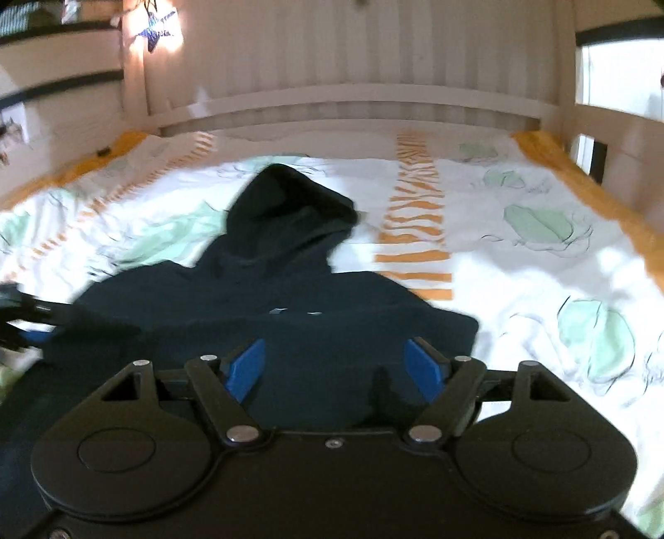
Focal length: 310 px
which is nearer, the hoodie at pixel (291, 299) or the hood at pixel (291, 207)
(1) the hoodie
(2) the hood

1

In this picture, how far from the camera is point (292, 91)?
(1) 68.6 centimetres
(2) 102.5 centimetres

2

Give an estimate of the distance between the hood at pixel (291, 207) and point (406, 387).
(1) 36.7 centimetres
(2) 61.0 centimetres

1

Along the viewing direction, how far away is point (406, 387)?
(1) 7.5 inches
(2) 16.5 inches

1

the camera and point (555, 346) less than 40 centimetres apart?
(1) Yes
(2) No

1

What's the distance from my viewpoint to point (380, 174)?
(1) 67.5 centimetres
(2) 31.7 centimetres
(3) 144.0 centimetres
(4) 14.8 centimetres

1

